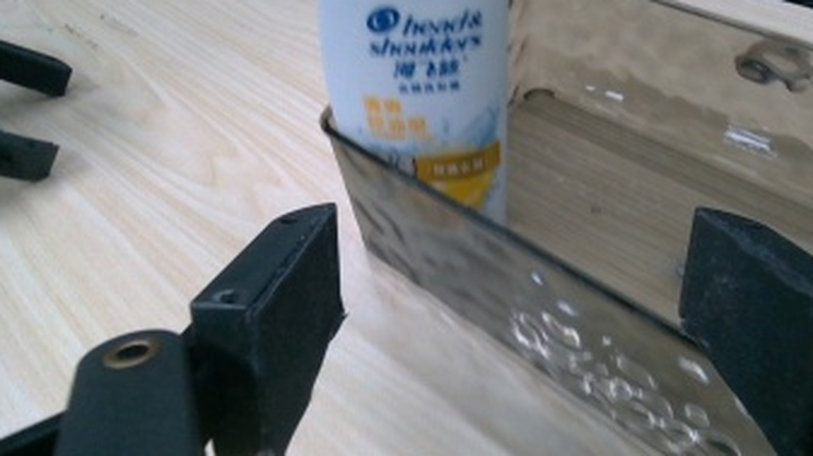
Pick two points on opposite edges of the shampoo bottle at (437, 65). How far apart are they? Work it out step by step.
True size ≈ 5.9 cm
Endpoints: (324, 65), (505, 65)
Size in pixels = 505 - 324 = 181 px
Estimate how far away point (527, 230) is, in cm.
25.1
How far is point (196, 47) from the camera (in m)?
0.368
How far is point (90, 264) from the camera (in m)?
0.248
